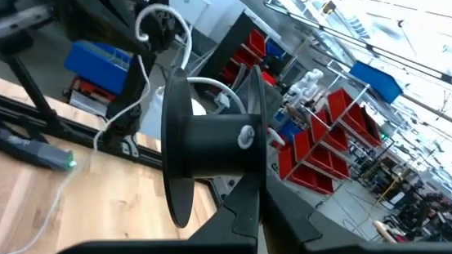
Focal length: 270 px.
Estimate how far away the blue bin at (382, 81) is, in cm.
310.0
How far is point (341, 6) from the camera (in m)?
4.774
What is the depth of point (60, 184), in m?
0.566
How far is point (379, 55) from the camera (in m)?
4.539
